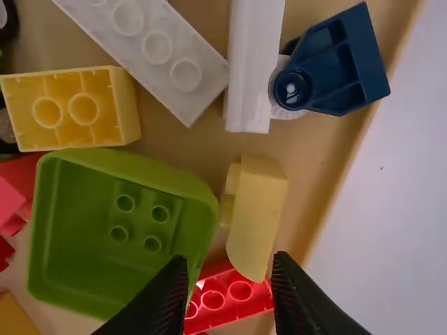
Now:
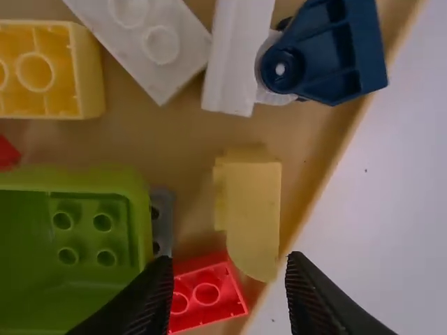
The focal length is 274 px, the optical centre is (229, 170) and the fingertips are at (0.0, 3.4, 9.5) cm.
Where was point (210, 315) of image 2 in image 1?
[245, 310]
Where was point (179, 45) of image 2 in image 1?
[201, 73]
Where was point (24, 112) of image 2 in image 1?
[76, 143]
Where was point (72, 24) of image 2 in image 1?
[112, 67]
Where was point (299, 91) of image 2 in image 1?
[309, 106]
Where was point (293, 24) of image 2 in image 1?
[299, 49]
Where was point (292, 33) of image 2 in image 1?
[299, 56]
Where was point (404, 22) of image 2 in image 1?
[401, 35]
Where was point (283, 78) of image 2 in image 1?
[294, 96]
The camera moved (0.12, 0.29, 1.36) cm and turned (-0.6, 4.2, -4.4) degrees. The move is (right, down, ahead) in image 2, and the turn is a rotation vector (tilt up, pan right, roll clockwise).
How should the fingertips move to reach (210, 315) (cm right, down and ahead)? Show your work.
Match in image 1: (245, 310)
Lens distortion: small
Corrected for the turn = (245, 310) rotated by (0.6, -4.2, 4.4) degrees = (214, 306)
Shift in y = 306 - 315 = -9 px, too small to triangulate
Depth by eye ≈ 13.4 cm
Right of the camera = (x - centre x) * depth / focal length = (210 - 229) * 13.4 / 274 = -0.9 cm
Down from the camera = (y - centre y) * depth / focal length = (315 - 170) * 13.4 / 274 = 7.1 cm
Offset = (right, down, depth) - fingertips = (-0.9, 7.1, 13.4) - (0.0, 3.4, 9.5) = (-0.9, 3.7, 3.9) cm
Is that point where the fingertips would close? no
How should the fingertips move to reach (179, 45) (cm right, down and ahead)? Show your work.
Match in image 1: (201, 73)
Lens distortion: small
Corrected for the turn = (201, 73) rotated by (0.6, -4.2, 4.4) degrees = (188, 66)
Shift in y = 66 - 45 = 21 px
Pixels from centre = 66 - 170 = -104 px
Depth = (focal length * move down - pixels from centre * move ahead) / shift = (274 * 0.29 - (-104) * 1.36) / 21 = (79.46 - (-141.44)) / 21 = 220.9 / 21 = 10.5 cm
Right of the camera = (x - centre x) * depth / focal length = (179 - 229) * 10.5 / 274 = -1.9 cm
Down from the camera = (y - centre y) * depth / focal length = (45 - 170) * 10.5 / 274 = -4.8 cm
Offset = (right, down, depth) - fingertips = (-1.9, -4.8, 10.5) - (0.0, 3.4, 9.5) = (-1.9, -8.2, 1.0) cm
Is that point where the fingertips would close? no
